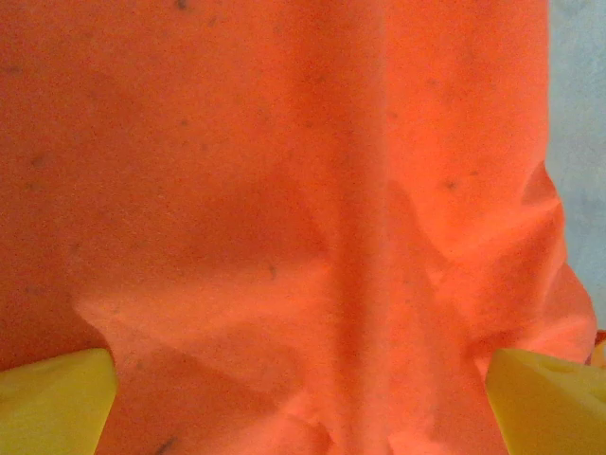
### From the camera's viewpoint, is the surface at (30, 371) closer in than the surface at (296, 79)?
yes

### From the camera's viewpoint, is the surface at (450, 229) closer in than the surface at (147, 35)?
no

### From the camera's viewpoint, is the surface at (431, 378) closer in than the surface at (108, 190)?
no

